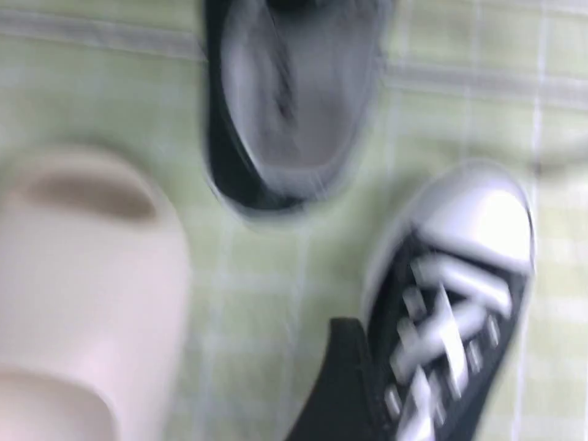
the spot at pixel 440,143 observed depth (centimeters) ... 38
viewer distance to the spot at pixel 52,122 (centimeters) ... 35
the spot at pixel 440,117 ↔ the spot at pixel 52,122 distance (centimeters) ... 26
